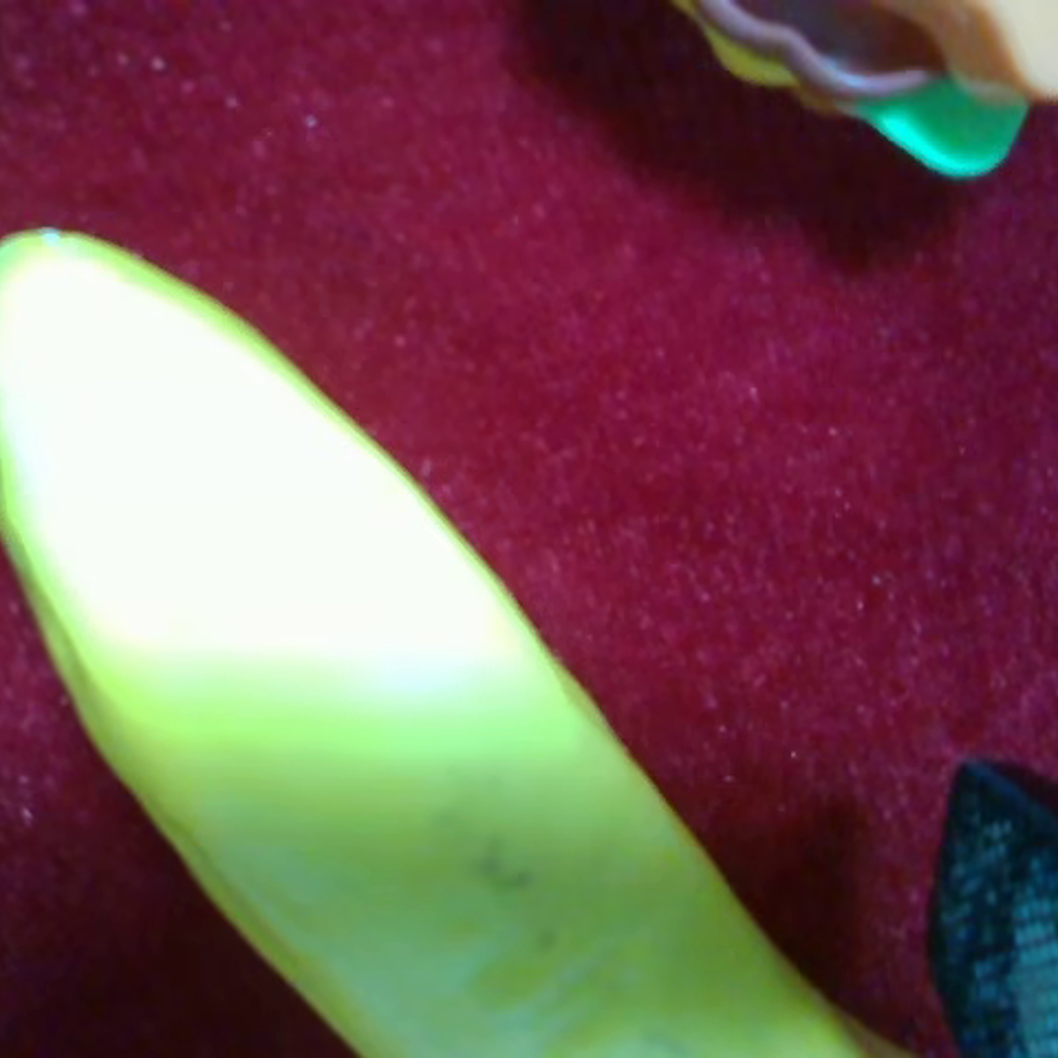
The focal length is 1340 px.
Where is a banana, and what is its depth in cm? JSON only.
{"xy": [380, 772], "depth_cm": 9.4}
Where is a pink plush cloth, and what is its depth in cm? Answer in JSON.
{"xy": [732, 375], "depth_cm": 13.0}
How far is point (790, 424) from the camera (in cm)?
13.2
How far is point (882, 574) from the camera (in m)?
0.139
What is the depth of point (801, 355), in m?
0.131
